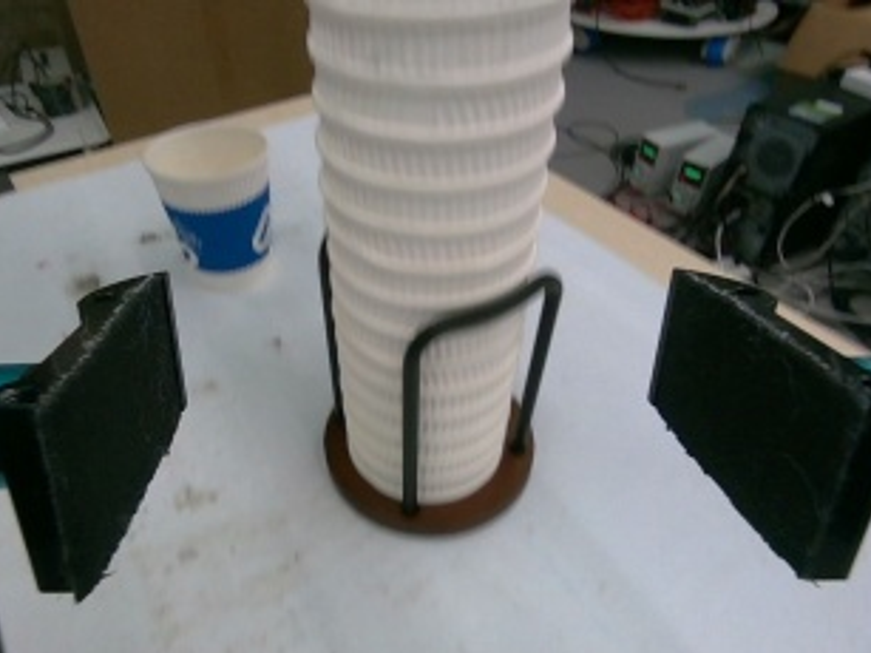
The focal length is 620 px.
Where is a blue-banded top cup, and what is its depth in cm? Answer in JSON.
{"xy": [202, 160], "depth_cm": 41.1}
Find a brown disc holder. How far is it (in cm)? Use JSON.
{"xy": [432, 518], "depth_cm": 28.3}
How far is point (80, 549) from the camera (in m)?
0.07
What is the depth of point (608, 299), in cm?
40.9
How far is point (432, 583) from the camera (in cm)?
27.1
